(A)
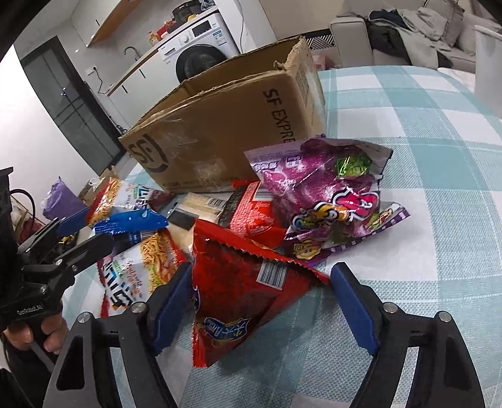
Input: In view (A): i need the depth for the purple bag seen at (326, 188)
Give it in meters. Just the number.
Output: 0.117
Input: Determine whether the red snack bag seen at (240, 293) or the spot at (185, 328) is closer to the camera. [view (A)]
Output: red snack bag seen at (240, 293)
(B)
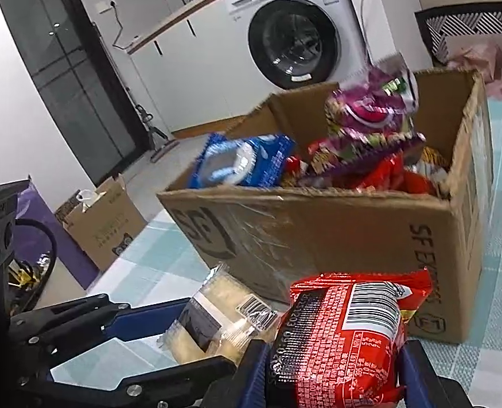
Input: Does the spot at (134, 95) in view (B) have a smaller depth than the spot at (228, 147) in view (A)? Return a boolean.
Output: false
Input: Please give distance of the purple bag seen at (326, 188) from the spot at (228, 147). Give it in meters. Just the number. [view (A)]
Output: 0.091
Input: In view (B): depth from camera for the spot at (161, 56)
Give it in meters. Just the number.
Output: 2.466
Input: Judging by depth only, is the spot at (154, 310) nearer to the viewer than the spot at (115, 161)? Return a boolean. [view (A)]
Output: true
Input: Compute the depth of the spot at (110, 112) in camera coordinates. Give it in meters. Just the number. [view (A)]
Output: 2.160
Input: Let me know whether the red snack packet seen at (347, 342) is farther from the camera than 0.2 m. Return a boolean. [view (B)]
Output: false
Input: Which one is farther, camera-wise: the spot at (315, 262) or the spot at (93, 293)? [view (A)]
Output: spot at (93, 293)
